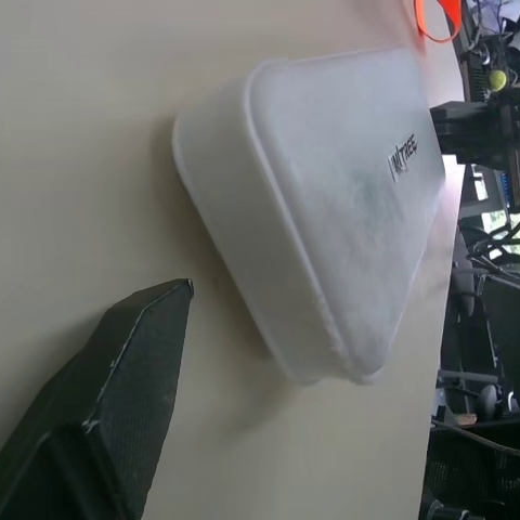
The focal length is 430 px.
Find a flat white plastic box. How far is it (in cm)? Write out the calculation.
Position in the image: (321, 206)
Edge pixels: (282, 59), (365, 382)
Apparent span = sqrt((365 - 282)^2 + (382 - 59)^2) = 333 px
Actual span: about 8.1 cm
Depth = focal length * actual span / apparent span = 430 * 8.1 / 333 = 10.5 cm
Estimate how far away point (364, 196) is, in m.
0.12
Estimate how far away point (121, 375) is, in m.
0.07
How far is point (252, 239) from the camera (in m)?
0.10
